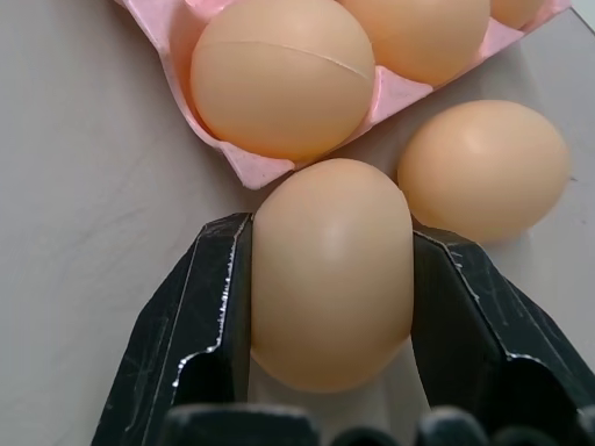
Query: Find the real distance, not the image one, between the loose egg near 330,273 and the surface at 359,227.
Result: 11 millimetres.
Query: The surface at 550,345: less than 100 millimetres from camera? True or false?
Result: True.
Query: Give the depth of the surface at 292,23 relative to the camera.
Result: 91 millimetres.
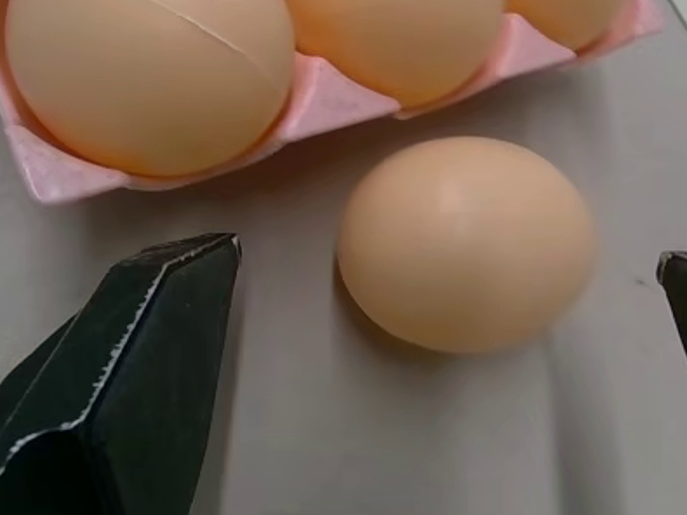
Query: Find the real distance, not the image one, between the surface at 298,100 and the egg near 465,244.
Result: 34 millimetres.
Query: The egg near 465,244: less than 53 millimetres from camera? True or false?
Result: False.
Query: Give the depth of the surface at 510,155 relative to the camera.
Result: 113 millimetres.
